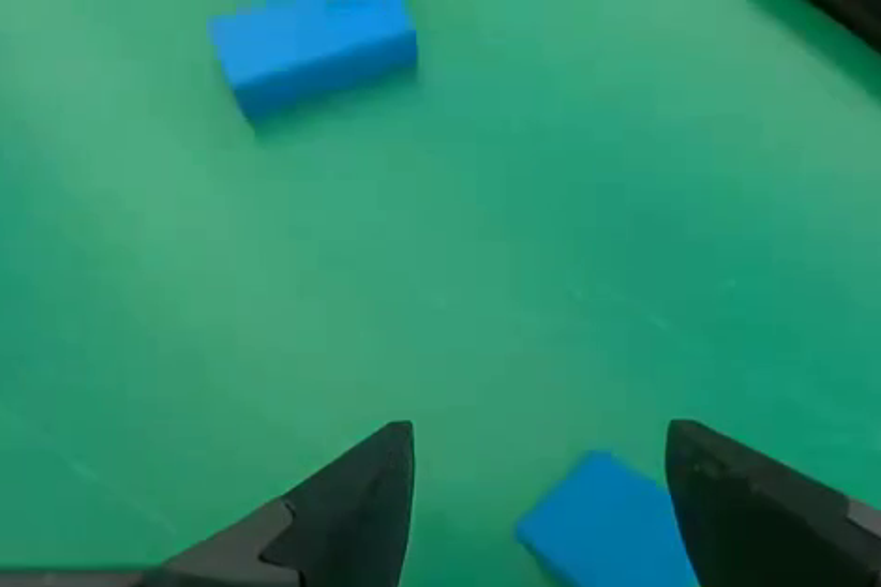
Which direction and how far sideways to align the fingertips with the blue block at column 612, row 550?
21 mm right
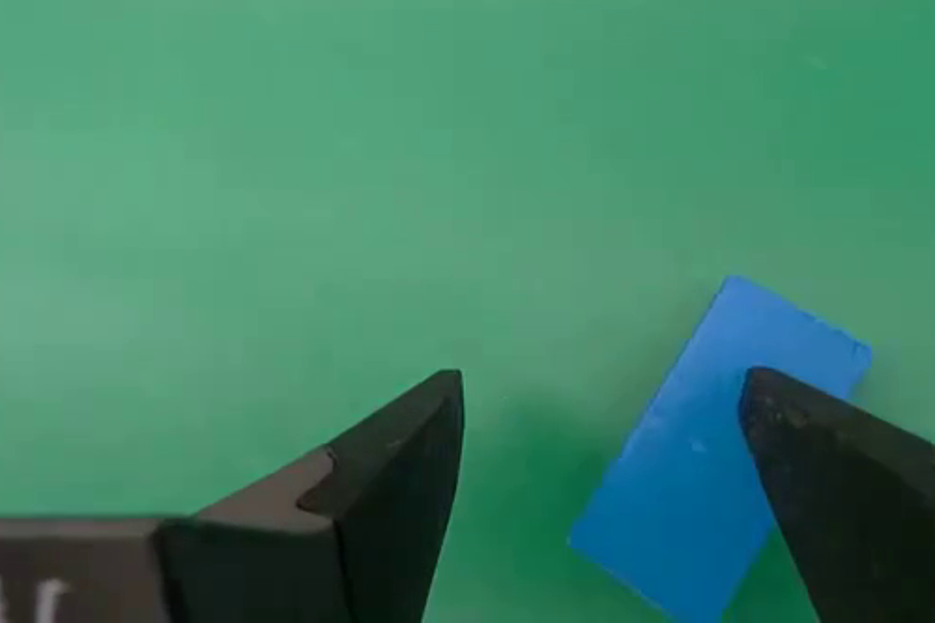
Which direction and how far sideways to align the fingertips with the blue bar block at column 720, row 446?
21 mm right
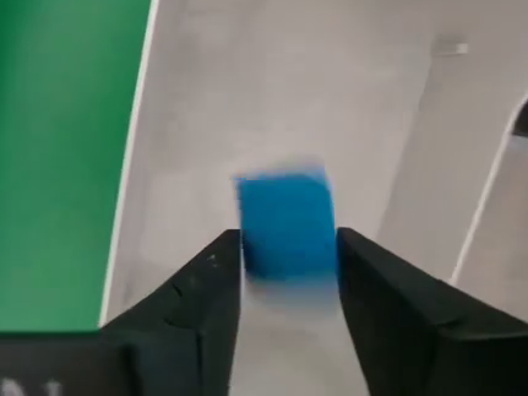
Which direction and how far sideways to align the fingertips with the blue block?
2 mm left
